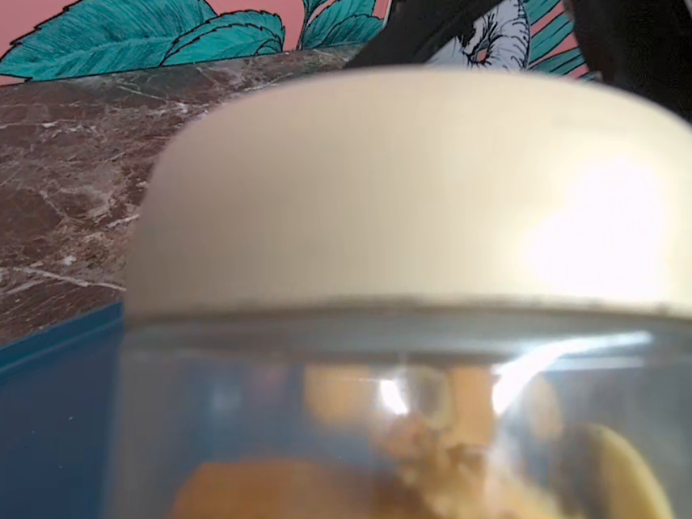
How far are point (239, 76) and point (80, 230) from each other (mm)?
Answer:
298
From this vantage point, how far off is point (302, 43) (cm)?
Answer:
81.0
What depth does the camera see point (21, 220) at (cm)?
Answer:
43.3
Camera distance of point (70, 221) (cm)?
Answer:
44.2
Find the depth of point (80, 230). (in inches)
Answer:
17.2
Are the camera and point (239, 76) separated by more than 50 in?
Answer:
No.
